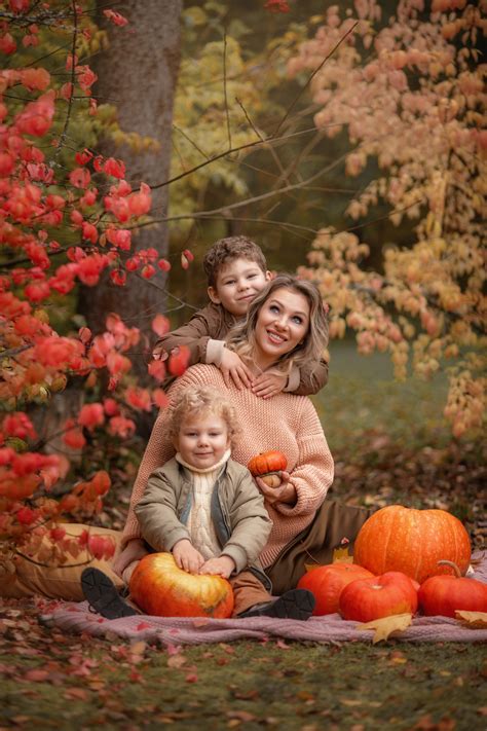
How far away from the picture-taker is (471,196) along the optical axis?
870cm

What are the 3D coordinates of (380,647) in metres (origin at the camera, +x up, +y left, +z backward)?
(-1.15, -0.56, -3.91)

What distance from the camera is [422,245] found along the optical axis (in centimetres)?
830

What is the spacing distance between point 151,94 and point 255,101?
3.36 metres

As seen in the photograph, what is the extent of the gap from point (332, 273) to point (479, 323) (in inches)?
53.7

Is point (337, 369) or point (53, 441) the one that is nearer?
point (53, 441)

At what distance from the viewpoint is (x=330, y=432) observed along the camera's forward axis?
481 inches

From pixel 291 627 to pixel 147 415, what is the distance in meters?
4.41

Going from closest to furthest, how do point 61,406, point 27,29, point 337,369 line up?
point 27,29 < point 61,406 < point 337,369

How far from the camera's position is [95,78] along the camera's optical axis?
4719 mm

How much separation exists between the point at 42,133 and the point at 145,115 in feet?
16.1

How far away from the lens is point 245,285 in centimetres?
502

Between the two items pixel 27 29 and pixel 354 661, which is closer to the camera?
pixel 354 661

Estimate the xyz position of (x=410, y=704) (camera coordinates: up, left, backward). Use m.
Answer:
(-1.14, -0.56, -3.20)

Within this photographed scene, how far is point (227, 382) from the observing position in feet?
15.8

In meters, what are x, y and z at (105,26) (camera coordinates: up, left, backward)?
(2.84, 1.16, -7.98)

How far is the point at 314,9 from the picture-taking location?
46.5 ft

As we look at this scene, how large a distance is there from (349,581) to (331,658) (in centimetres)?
72

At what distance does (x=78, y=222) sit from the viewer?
3.97m

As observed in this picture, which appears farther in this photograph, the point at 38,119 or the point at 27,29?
the point at 27,29

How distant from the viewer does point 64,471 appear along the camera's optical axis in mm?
3104

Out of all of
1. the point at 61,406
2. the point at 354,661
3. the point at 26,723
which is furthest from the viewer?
the point at 61,406

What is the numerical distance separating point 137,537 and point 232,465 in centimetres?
61
